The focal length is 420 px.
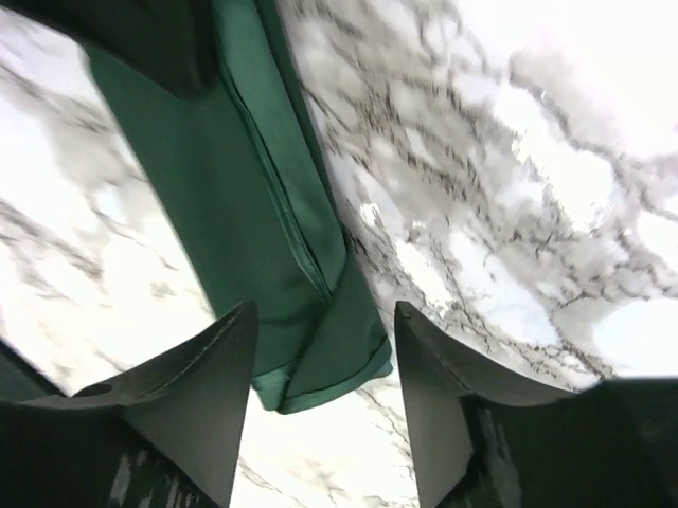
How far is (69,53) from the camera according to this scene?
17.6 centimetres

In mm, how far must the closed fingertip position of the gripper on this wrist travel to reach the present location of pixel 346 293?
38

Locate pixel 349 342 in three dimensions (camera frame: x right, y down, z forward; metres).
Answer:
(0.003, 0.039, 0.189)

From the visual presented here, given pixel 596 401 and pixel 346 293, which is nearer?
pixel 596 401

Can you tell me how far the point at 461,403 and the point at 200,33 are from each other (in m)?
0.138

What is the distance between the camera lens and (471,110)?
15.5 centimetres

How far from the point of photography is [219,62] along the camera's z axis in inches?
6.02

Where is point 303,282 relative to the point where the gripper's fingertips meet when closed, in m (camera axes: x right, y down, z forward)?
(-0.011, -0.008, 0.037)

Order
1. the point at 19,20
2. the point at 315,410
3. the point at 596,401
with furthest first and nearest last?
1. the point at 315,410
2. the point at 19,20
3. the point at 596,401

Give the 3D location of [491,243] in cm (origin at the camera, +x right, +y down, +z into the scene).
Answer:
(6.4, -0.5, 17.8)

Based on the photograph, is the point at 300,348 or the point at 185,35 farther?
the point at 300,348

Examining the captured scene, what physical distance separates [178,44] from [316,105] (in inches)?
2.11

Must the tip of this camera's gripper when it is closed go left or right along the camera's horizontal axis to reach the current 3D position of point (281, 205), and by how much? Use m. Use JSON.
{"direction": "left", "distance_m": 0.019}

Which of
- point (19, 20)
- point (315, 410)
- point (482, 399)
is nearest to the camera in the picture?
point (482, 399)

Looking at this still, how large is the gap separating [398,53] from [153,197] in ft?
0.432

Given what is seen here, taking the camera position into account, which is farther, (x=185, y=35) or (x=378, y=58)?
(x=378, y=58)

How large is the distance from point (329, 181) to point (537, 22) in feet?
0.309

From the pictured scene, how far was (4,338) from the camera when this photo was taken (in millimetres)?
279

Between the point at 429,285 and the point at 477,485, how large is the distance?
13.1 centimetres

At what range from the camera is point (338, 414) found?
24.7cm

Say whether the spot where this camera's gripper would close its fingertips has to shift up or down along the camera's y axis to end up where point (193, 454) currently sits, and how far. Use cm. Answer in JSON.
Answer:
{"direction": "down", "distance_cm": 2.2}

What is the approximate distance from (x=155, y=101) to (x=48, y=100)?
62 mm

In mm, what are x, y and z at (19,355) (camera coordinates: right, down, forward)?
(-225, 69, 287)

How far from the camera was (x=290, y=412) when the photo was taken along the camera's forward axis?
202 millimetres

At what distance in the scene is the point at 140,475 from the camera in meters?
0.064

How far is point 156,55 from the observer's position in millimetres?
139

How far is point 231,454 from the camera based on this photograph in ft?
0.372
